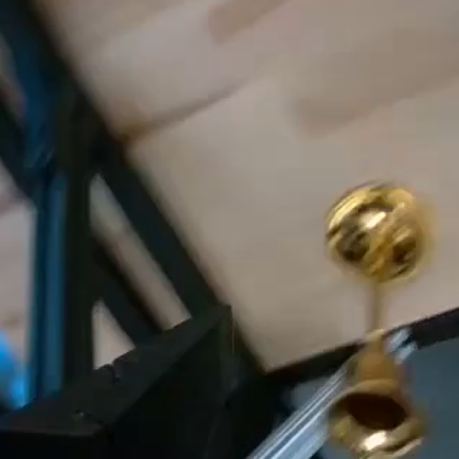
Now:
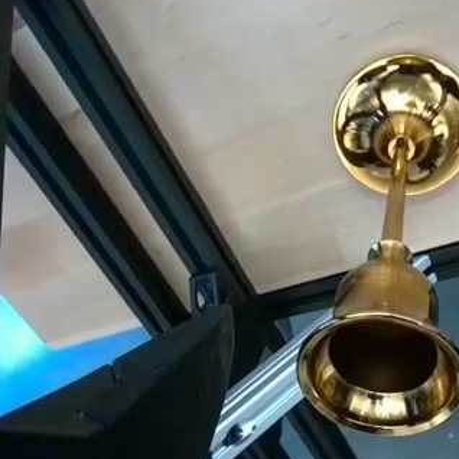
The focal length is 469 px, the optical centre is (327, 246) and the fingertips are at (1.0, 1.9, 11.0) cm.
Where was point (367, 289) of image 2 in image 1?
[360, 371]
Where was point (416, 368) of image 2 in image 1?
[394, 417]
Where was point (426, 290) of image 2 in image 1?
[399, 368]
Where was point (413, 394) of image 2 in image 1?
[393, 434]
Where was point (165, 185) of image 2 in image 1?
[193, 286]
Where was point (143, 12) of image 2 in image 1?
[180, 163]
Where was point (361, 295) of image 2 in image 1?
[357, 375]
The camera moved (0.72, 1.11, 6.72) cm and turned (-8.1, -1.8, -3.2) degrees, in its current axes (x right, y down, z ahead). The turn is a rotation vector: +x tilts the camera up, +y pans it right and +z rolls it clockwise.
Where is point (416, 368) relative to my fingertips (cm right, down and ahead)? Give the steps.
Match in image 1: (394, 417)
Lens distortion: small
With the camera's turn undone = (394, 417) rotated by (8.1, 1.8, 3.2) degrees = (399, 349)
Disparity in y = 349 - 368 = -19 px
Pixels from centre = 349 - 246 = 103 px
Depth = (focal length * move down - pixels from centre * move ahead) / disparity = (469 * 1.11 - 103 * 6.72) / (-19) = (520.59 - 692.16) / (-19) = -171.57 / (-19) = 9.0 cm
Right of the camera = (x - centre x) * depth / focal length = (416 - 327) * 9.0 / 469 = 1.7 cm
Down from the camera = (y - centre y) * depth / focal length = (368 - 246) * 9.0 / 469 = 2.3 cm
Offset = (right, down, depth) - fingertips = (1.7, 2.3, 9.0) - (1.0, 1.9, 11.0) = (0.7, 0.4, -2.0) cm
Would the fingertips close on that exact spot? yes
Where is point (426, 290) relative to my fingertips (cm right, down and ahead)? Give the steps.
Match in image 1: (399, 368)
Lens distortion: small
With the camera's turn undone = (399, 368) rotated by (8.1, 1.8, 3.2) degrees = (407, 304)
Disparity in x = 407 - 426 = -19 px
Pixels from centre = 407 - 327 = 80 px
Depth = (focal length * move right - pixels from centre * move ahead) / disparity = (469 * 0.72 - 80 * 6.72) / (-19) = (337.68 - 537.6) / (-19) = -199.92 / (-19) = 10.5 cm
Right of the camera = (x - centre x) * depth / focal length = (426 - 327) * 10.5 / 469 = 2.2 cm
Down from the camera = (y - centre y) * depth / focal length = (290 - 246) * 10.5 / 469 = 1.0 cm
Offset = (right, down, depth) - fingertips = (2.2, 1.0, 10.5) - (1.0, 1.9, 11.0) = (1.2, -0.9, -0.5) cm
Would the fingertips close on that exact spot? maybe
